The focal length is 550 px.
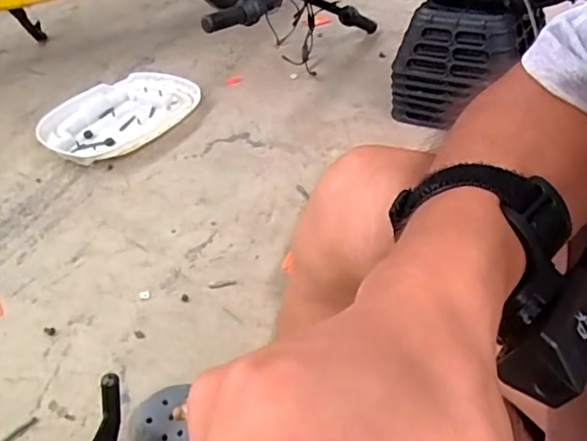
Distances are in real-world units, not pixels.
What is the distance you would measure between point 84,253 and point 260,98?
0.55 metres

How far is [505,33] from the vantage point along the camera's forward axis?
0.99 m

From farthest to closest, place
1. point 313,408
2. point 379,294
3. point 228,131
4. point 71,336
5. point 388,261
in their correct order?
1. point 228,131
2. point 71,336
3. point 388,261
4. point 379,294
5. point 313,408

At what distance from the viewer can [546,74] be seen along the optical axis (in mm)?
271

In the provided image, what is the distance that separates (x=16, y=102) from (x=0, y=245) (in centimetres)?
52.7

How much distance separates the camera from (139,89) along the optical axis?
4.267 feet

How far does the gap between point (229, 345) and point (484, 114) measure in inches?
23.56

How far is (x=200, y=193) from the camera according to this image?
103.1cm

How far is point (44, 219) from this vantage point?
1.02m

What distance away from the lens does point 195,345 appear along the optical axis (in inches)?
30.85

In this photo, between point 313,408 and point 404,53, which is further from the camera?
point 404,53

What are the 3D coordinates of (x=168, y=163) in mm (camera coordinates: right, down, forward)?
(-256, -117, 1127)

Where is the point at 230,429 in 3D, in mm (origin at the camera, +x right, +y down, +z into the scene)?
(-14, 45, 120)

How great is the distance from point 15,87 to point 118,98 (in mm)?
368

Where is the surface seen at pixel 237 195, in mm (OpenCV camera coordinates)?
(-103, -46, 1015)

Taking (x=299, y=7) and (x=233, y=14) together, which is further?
(x=299, y=7)

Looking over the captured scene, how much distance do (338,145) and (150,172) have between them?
1.269ft

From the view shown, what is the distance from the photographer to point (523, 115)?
10.17 inches

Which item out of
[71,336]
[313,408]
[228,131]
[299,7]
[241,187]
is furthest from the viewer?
[299,7]

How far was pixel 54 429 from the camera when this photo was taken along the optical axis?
705 millimetres

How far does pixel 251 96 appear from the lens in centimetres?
128.9

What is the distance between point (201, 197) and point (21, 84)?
77.6 cm

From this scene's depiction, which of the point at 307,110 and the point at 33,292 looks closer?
the point at 33,292
